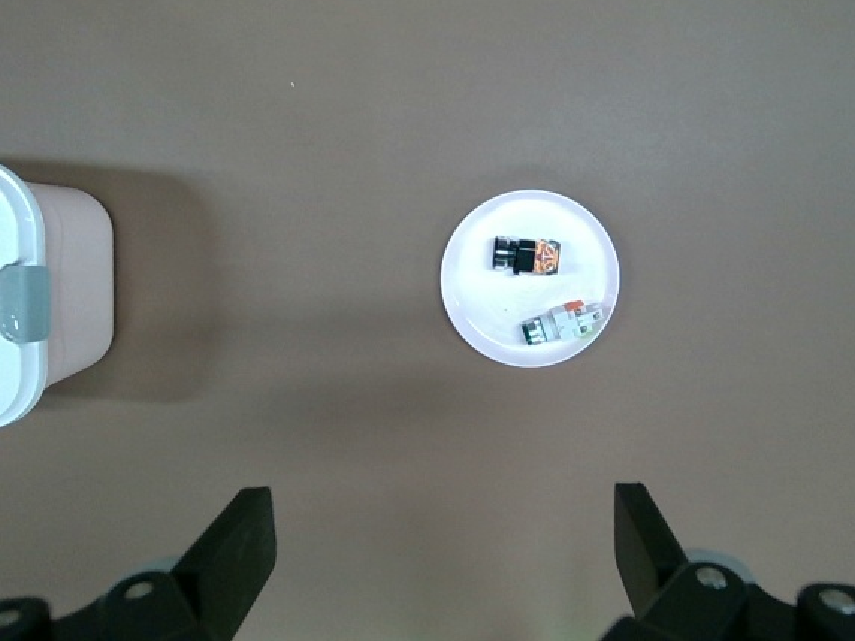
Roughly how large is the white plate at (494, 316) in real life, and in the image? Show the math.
Actual size ≈ 18.7 cm
Opposite edges: (440, 278), (619, 278)
Size in pixels = 619 − 440 = 179 px
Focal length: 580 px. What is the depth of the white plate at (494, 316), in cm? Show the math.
Distance from the camera = focal length × actual size ÷ size in pixels = 580 × 18.7 ÷ 179 = 60.6 cm
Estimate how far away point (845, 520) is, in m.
0.638
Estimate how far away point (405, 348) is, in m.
0.633
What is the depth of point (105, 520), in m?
0.671
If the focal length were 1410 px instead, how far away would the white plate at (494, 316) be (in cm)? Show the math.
Distance from the camera = focal length × actual size ÷ size in pixels = 1410 × 18.7 ÷ 179 = 147.3 cm
